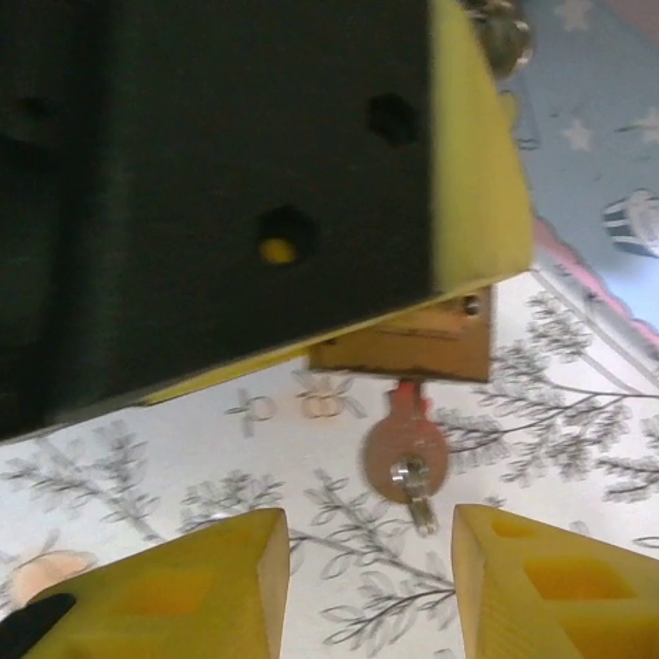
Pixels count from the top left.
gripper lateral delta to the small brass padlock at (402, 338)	right 0.004 meters
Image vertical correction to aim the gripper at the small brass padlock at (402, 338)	up
